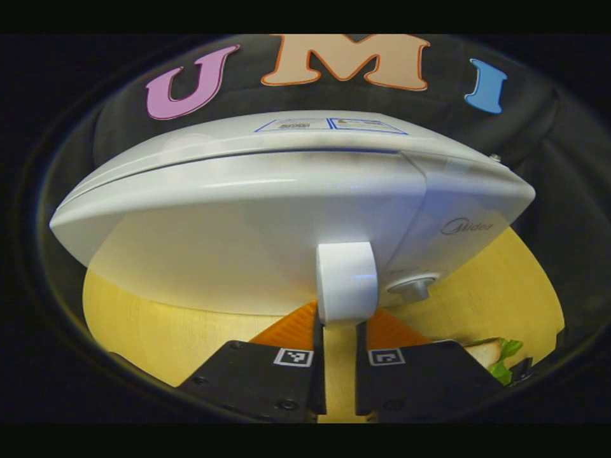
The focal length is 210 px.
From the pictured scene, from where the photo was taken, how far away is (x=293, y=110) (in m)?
0.373

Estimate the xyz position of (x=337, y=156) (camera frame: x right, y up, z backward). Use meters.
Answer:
(0.012, 0.035, -0.079)

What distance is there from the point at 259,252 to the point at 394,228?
0.065m

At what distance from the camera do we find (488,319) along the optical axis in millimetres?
182

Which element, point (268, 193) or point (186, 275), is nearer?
point (268, 193)

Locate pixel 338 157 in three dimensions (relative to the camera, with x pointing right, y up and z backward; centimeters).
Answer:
(1.3, 3.4, -7.8)

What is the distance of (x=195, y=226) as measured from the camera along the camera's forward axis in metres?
0.084

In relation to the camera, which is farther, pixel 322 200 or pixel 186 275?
pixel 186 275

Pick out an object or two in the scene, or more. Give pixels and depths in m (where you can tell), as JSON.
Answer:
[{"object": "wooden table", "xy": [130, 324]}, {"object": "microwave oven", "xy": [264, 216], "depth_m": 0.077}]

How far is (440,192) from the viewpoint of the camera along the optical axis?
66mm

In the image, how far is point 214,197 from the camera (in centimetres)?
7.1

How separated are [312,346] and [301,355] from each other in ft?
0.038

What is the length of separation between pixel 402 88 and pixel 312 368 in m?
0.522

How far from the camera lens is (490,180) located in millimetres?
65

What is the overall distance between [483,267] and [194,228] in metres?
0.412

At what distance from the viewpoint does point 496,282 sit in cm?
22.4

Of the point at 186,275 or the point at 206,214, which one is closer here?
the point at 206,214

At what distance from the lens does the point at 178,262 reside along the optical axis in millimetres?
115
